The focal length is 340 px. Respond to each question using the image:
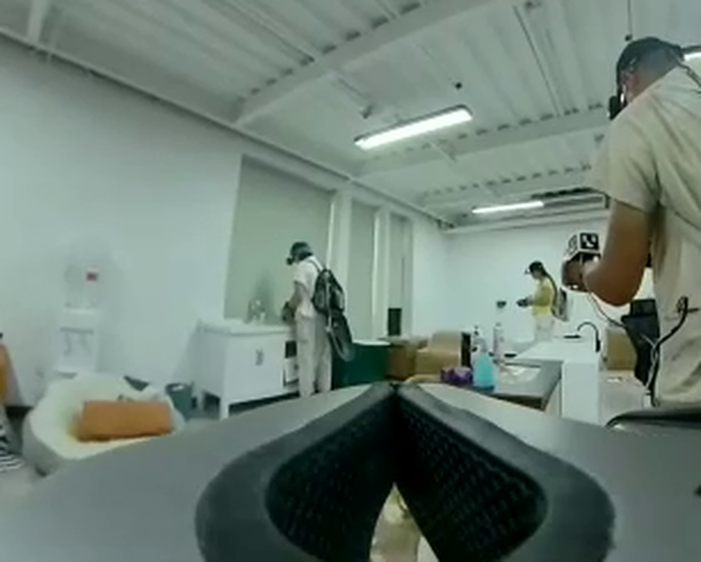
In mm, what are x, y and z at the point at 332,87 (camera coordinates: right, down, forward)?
(-195, -1700, 2749)

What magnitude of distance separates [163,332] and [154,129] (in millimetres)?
1793

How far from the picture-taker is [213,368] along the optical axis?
9.765ft

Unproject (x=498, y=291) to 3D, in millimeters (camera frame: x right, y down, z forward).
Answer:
(2352, 218, 5229)

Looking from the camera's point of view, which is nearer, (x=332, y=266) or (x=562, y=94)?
(x=562, y=94)

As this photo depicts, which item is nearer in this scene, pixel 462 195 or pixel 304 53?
pixel 304 53

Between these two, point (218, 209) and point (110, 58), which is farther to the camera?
point (218, 209)

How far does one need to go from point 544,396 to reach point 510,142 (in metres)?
2.89

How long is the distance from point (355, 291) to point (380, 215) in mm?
1228

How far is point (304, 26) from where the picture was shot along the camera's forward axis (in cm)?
198.3

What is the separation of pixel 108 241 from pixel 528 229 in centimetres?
539.1

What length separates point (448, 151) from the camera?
3.61 meters

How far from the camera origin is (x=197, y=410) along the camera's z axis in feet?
9.91

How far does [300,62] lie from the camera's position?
240.3 cm

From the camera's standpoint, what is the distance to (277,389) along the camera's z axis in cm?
326.8

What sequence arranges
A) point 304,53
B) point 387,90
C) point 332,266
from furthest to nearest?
point 332,266, point 387,90, point 304,53

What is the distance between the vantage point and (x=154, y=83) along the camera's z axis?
2.50 m

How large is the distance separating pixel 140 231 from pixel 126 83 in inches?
49.67

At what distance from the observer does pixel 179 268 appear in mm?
3013

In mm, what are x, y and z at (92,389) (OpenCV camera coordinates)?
(-1659, 752, 2009)

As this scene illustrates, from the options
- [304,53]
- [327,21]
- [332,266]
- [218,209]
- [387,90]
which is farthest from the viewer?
[332,266]

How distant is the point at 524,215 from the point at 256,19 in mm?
4641

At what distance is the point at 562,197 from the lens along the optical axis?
4.58 m
